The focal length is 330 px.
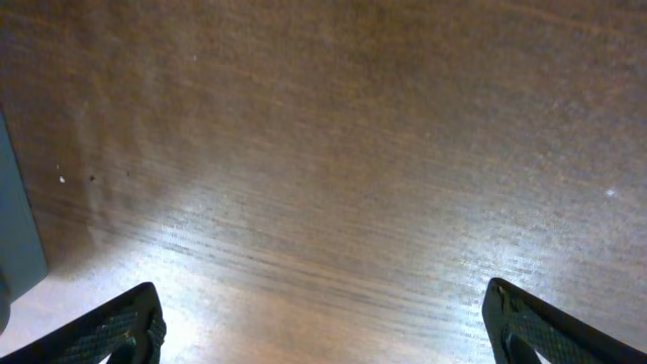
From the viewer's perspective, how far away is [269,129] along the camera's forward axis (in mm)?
153

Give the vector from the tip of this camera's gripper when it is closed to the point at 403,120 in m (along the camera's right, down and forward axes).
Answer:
(0.035, -0.060, 0.044)

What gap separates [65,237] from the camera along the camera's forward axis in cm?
21.8

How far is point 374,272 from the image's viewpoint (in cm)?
17.8

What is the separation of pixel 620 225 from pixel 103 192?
264mm

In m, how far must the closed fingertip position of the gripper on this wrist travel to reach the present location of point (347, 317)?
0.114

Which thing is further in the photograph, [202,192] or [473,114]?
[202,192]

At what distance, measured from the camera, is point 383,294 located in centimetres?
18.4

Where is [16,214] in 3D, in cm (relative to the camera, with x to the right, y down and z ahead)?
(-19.0, 2.0, 20.1)

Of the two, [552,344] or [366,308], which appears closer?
[552,344]

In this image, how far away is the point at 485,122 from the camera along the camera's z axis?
5.21 inches

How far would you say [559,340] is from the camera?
6.6 cm

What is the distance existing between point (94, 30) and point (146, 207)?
9.4 centimetres

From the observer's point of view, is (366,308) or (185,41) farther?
(366,308)

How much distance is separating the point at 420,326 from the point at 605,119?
0.445 ft

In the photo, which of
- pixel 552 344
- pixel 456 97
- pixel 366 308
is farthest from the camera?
pixel 366 308

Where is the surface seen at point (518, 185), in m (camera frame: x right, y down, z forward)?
(0.084, 0.001, 0.141)

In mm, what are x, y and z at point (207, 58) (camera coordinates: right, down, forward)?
(-51, -55, 144)

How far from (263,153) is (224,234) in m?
0.059

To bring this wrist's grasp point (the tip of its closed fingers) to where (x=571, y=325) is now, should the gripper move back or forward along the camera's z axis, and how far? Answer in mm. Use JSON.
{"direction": "back", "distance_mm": 25}

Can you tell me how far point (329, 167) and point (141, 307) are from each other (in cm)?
9.5

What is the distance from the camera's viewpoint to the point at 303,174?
0.525 ft

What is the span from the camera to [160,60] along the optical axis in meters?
0.149

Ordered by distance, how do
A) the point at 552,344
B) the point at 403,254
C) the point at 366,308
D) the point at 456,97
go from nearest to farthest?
1. the point at 552,344
2. the point at 456,97
3. the point at 403,254
4. the point at 366,308

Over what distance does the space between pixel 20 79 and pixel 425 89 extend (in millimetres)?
202

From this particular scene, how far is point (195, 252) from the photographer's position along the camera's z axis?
0.199m

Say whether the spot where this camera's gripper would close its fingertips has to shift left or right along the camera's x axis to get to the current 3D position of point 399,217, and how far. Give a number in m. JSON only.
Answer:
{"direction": "right", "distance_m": 0.038}
